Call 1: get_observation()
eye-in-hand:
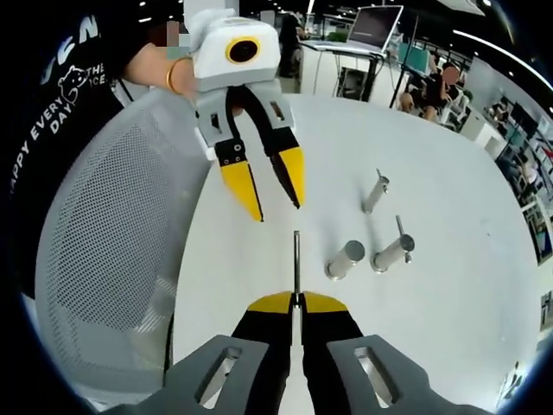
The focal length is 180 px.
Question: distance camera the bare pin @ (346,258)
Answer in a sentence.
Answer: From the lens, the bare pin @ (346,258) is about 142 mm away.

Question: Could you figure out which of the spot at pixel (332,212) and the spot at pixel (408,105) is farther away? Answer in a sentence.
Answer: Of the spot at pixel (332,212) and the spot at pixel (408,105), the one farther from the camera is the spot at pixel (408,105).

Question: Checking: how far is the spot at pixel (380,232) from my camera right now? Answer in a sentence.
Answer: The spot at pixel (380,232) is at a depth of 223 mm.

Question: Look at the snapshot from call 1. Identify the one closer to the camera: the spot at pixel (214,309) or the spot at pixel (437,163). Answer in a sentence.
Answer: In the depth comparison of the spot at pixel (214,309) and the spot at pixel (437,163), the closer one is the spot at pixel (214,309).

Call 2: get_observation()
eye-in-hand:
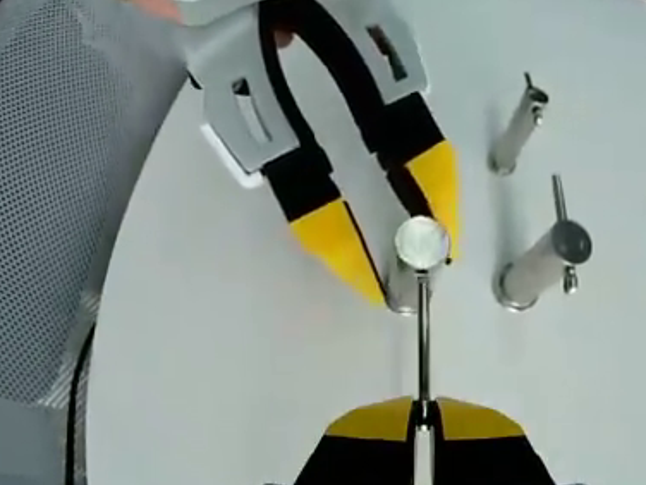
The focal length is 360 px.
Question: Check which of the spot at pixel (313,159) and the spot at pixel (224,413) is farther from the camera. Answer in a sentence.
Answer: Comparing the spot at pixel (224,413) and the spot at pixel (313,159), the more distant object is the spot at pixel (224,413).

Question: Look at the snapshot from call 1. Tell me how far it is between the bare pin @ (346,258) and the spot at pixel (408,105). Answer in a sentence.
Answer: The 3D distance between the bare pin @ (346,258) and the spot at pixel (408,105) comes to 2223 mm.

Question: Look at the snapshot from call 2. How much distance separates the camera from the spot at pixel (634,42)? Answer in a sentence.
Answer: The z-distance from the camera to the spot at pixel (634,42) is 253 mm.

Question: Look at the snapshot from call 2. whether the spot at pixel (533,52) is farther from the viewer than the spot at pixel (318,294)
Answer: Yep

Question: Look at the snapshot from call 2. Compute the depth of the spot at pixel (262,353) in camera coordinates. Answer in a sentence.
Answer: The spot at pixel (262,353) has a depth from the camera of 175 mm.

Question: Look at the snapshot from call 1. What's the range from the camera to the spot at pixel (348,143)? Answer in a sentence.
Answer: The spot at pixel (348,143) appears at a camera distance of 329 mm.

